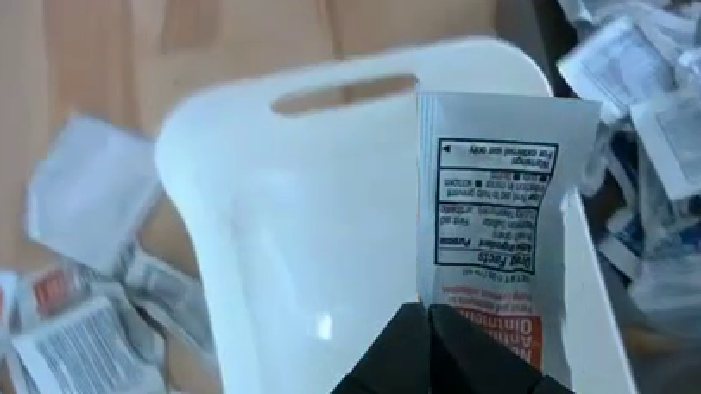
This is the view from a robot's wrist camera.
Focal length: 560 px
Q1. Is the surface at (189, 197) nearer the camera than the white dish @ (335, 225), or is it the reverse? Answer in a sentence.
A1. Between the surface at (189, 197) and the white dish @ (335, 225), the one that comes first in depth is the surface at (189, 197).

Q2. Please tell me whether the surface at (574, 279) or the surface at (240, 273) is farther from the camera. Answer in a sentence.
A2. Checking the surface at (574, 279) against the surface at (240, 273), the farther from the camera turns out to be the surface at (240, 273).

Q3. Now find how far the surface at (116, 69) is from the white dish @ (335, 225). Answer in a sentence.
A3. Taking depth into account, the white dish @ (335, 225) and the surface at (116, 69) are 13.6 centimetres apart.

